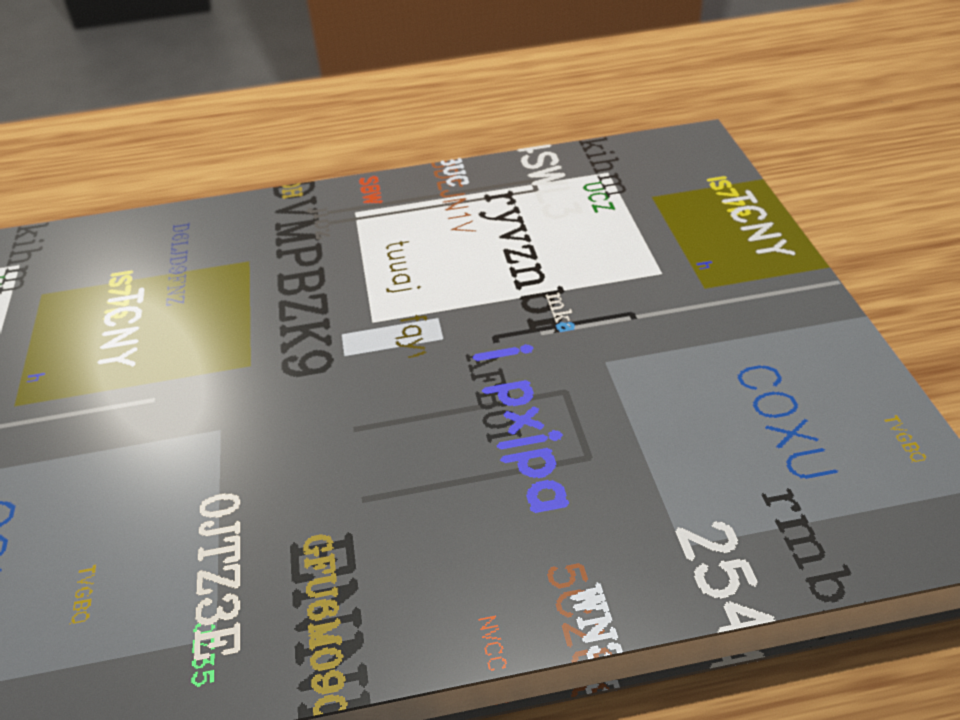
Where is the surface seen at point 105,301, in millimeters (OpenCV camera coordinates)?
(-91, -14, 229)

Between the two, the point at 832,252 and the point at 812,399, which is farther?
the point at 832,252

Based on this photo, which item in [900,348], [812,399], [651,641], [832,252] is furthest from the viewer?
[832,252]

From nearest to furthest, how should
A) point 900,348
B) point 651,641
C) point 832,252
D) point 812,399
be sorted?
point 651,641, point 812,399, point 900,348, point 832,252

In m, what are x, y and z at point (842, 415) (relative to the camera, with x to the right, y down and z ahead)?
(0.072, 0.011, 0.188)

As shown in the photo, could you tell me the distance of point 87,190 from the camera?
29.4 cm

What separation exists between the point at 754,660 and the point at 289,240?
0.492 feet

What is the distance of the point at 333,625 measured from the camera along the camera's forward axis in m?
0.161

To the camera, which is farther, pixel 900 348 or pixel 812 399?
pixel 900 348

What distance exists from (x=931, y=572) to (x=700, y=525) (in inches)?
1.54

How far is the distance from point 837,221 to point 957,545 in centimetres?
11.8

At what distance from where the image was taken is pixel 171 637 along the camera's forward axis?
0.161 m

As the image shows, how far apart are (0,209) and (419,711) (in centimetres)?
21.7

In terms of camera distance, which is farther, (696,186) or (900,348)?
(696,186)

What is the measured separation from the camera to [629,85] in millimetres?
321

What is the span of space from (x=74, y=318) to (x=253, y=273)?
0.142 ft

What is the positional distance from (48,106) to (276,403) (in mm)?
1663

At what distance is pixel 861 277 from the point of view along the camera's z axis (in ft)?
0.790

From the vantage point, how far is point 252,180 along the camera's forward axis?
0.958 feet

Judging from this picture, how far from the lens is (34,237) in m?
0.251

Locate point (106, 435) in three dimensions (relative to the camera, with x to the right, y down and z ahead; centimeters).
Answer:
(-7.8, 1.6, 19.7)

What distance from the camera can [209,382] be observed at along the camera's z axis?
206 millimetres

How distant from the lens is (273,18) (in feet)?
6.062
